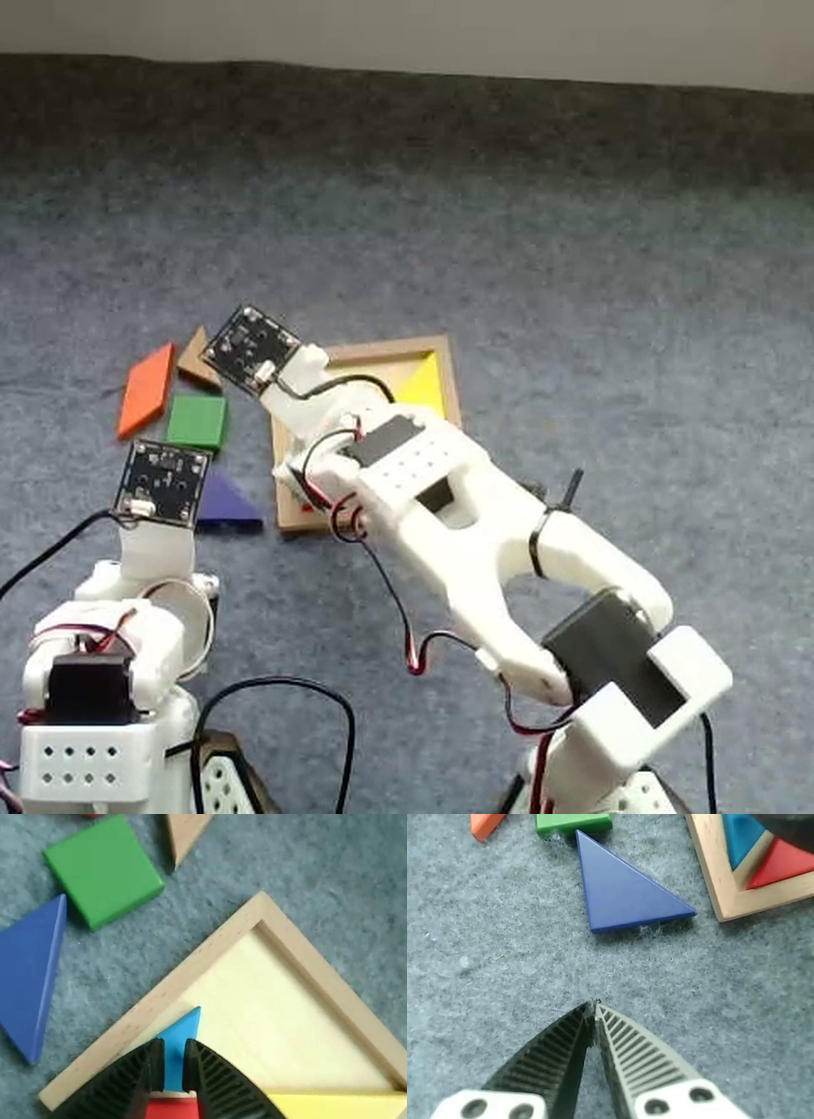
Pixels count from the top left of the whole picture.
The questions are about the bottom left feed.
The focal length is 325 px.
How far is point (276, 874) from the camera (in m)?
0.150
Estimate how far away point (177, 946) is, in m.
0.141
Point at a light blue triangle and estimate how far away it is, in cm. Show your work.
Pixel: (187, 1027)
Opposite edges: (163, 1088), (180, 1018)
Apparent span = sqrt((180 - 163)**2 + (1088 - 1018)**2) = 72 px
True span ~ 2.8 cm
Distance = focal length * true span / apparent span = 325 * 2.8 / 72 = 12.6 cm
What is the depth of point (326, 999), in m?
0.142
